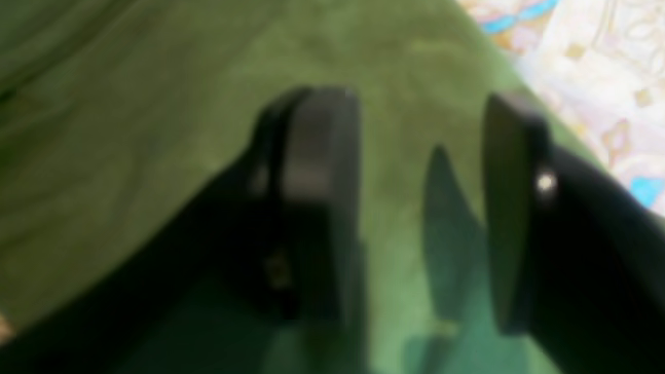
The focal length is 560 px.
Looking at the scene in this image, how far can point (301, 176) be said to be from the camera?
0.284 feet

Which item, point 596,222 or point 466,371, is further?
point 466,371

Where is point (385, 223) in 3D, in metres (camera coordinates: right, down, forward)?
(0.019, 0.012, 0.189)

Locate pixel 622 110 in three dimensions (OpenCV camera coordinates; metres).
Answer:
(0.116, -0.031, 0.210)

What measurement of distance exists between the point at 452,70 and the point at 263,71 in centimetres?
6.4

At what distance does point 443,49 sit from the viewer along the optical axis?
7.52 inches

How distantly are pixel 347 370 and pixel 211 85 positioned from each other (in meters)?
0.10

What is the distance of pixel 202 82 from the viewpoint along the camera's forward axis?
0.635ft

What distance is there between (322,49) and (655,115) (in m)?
0.14

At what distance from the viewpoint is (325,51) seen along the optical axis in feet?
0.64

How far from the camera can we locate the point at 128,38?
192 mm

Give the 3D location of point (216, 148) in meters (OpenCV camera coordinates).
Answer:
(-0.037, -0.013, 0.190)

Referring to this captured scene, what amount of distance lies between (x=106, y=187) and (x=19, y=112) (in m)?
0.04

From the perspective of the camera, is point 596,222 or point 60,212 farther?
point 60,212

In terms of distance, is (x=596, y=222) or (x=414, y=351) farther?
(x=414, y=351)

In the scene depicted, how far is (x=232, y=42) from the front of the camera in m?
0.19

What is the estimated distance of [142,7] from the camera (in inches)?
7.54

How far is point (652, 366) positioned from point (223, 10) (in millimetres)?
171

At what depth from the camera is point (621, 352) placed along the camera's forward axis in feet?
0.22

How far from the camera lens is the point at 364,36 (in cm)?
19.4

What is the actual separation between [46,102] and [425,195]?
0.12 meters
